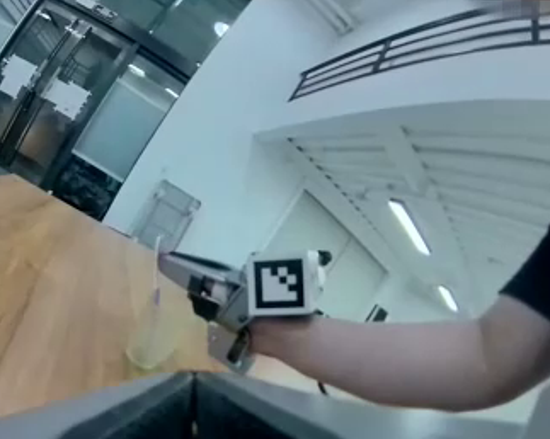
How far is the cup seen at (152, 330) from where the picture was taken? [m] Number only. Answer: 0.312
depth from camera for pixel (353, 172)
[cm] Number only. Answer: 365.9
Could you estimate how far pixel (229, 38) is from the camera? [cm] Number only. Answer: 321.4
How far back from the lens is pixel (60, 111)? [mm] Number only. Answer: 2413
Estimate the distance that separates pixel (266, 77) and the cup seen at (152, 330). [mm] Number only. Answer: 3866
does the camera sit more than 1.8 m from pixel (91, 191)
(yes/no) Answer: Yes.
